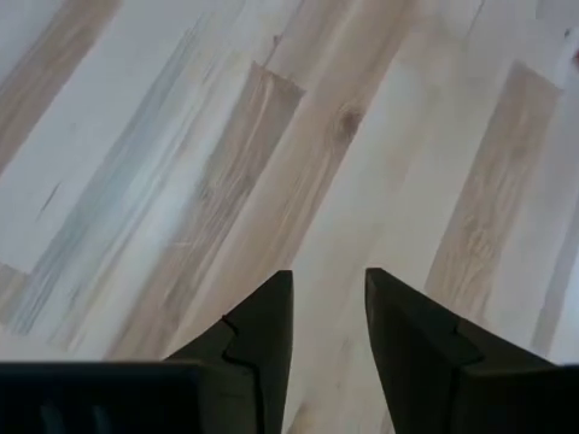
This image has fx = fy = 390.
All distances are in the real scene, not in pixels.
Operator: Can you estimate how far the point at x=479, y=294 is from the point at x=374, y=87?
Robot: 16.4 cm
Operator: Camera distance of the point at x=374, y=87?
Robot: 27.8 cm
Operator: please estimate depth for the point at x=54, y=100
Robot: 23.8 cm
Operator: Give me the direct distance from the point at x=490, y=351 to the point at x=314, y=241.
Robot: 19.4 cm
